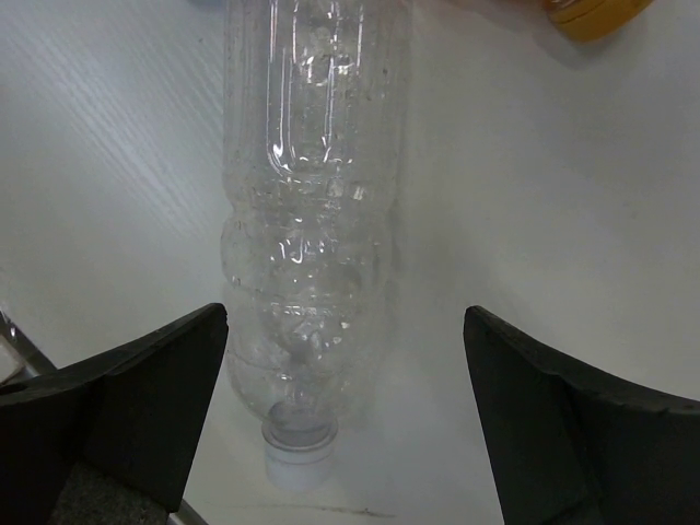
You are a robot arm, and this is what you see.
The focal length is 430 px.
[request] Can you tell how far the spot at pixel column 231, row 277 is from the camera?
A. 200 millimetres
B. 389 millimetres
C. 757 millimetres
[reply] A
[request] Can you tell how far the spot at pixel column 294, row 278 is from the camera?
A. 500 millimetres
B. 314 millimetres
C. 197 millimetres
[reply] C
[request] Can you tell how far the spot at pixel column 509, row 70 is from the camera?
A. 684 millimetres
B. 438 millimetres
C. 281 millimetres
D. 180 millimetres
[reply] D
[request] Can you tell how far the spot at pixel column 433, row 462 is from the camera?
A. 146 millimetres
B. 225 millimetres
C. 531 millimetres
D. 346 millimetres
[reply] B
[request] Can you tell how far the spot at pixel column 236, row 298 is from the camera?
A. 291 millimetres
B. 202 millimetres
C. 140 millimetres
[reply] B
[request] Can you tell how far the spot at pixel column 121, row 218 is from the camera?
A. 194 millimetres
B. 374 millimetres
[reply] A
